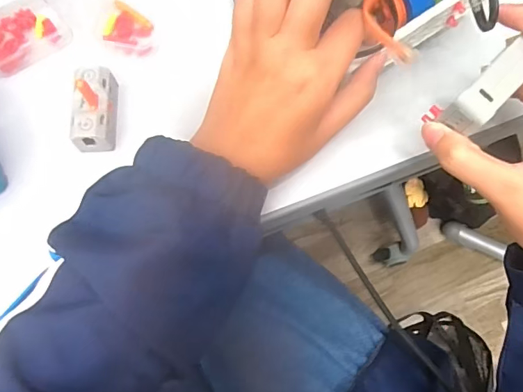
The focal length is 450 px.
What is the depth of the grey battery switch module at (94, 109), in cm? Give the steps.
Edge pixels: (97, 66), (93, 152)
True size ≈ 5.8 cm
Size in pixels = √((97 - 93)² + (152 - 66)²) = 86 px
Depth = focal length · true size / size in pixels = 450 · 5.8 / 86 = 30.3 cm
